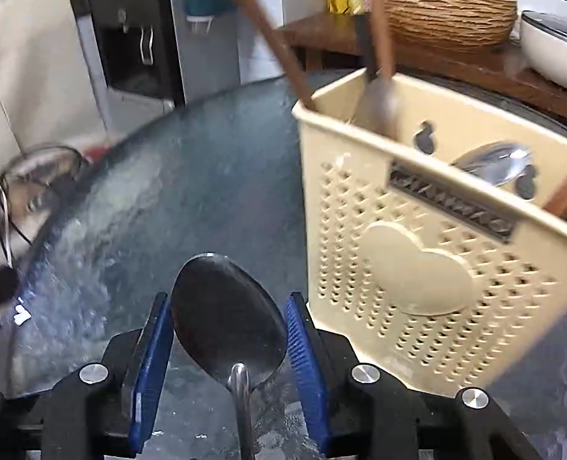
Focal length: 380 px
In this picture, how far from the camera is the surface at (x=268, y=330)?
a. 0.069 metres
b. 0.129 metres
b
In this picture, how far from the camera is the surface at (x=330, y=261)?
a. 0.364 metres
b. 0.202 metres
b
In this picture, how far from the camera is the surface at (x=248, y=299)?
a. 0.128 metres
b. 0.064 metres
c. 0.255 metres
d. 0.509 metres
a
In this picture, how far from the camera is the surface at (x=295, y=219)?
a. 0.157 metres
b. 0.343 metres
b
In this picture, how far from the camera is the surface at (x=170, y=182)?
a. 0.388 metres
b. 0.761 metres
a
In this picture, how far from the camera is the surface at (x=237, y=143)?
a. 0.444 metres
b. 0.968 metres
a
